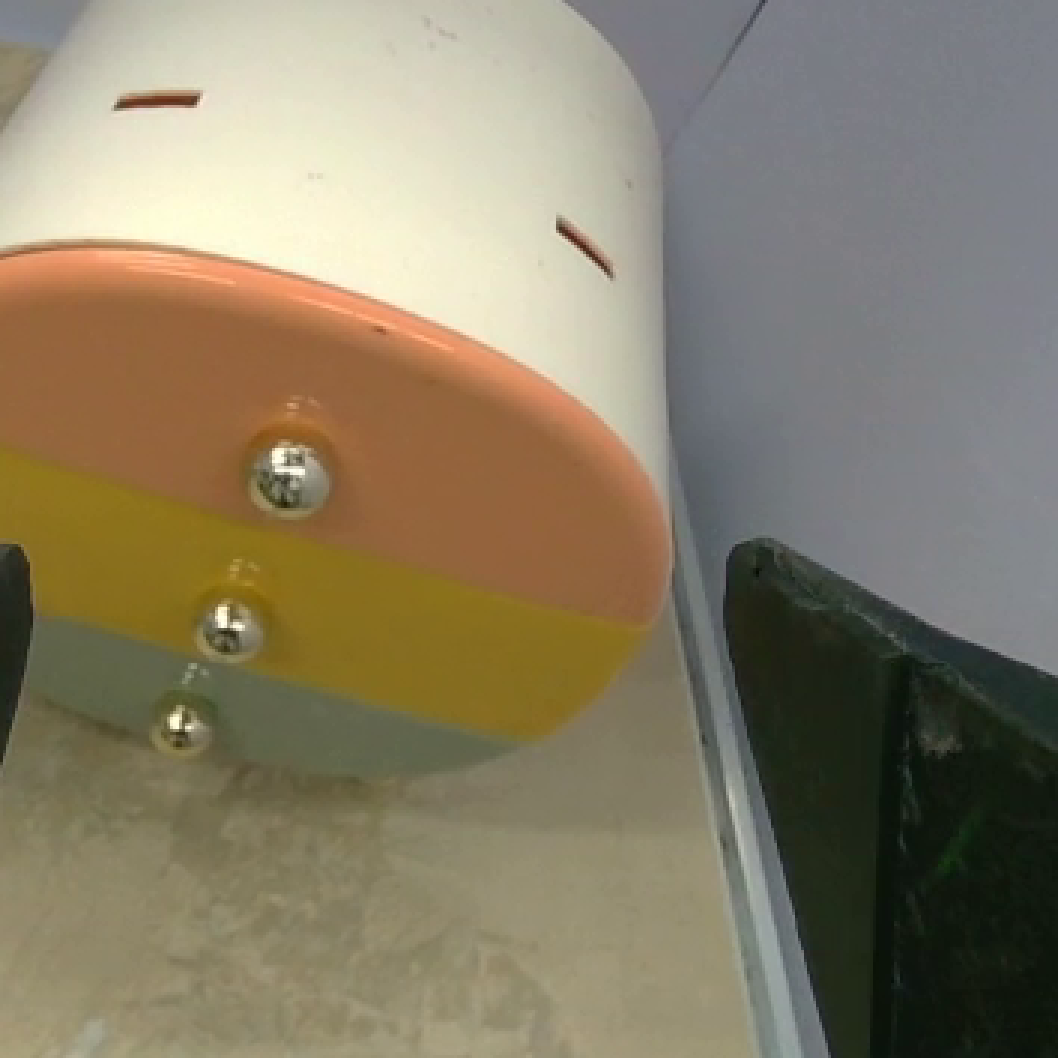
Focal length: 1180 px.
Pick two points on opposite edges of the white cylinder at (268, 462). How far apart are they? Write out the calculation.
Actual size ≈ 27.9 cm
Opposite edges: (98, 714), (573, 11)
Size in the image = √((573 - 98)² + (714 - 11)²) = 848 px
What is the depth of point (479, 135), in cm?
29.9
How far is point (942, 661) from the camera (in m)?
0.100
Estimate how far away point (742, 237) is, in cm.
64.8
